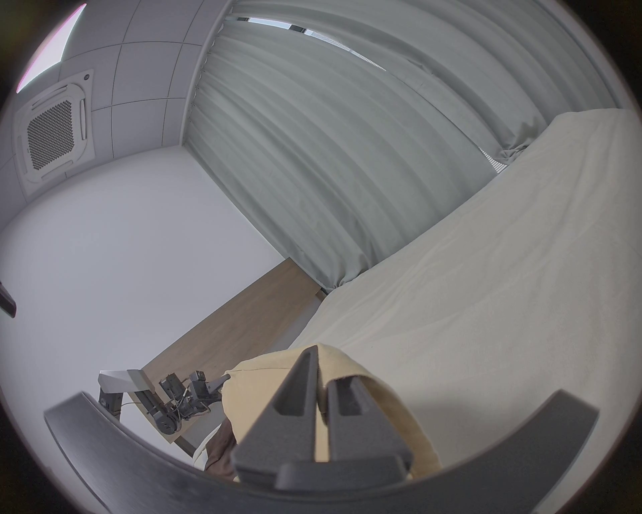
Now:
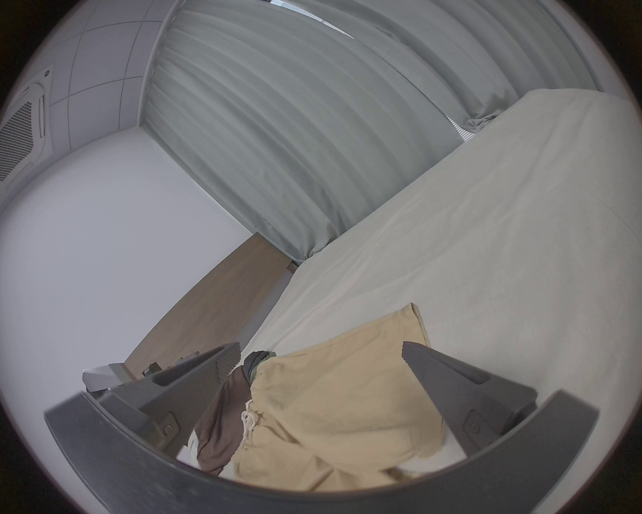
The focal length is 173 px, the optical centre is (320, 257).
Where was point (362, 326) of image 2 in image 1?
[395, 368]
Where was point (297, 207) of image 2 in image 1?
[330, 237]
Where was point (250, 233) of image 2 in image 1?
[282, 258]
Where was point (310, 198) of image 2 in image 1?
[344, 229]
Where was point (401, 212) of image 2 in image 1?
[436, 249]
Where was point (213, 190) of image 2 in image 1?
[250, 214]
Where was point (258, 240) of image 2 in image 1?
[290, 265]
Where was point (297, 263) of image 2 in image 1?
[326, 291]
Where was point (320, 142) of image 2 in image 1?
[356, 174]
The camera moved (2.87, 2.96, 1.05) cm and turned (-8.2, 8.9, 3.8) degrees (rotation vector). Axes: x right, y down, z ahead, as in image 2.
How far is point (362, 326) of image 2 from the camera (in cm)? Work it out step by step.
Same point in image 1: (395, 368)
Lens distortion: too large to triangulate
Depth ≈ 34.7 cm
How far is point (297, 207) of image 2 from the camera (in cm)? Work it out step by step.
Same point in image 1: (330, 237)
Lens distortion: small
Corrected for the turn = (330, 237) rotated by (8.2, -8.9, -3.8) degrees = (301, 211)
Disparity in x = 301 - 297 = 4 px, too small to triangulate
Depth ≈ 119.5 cm
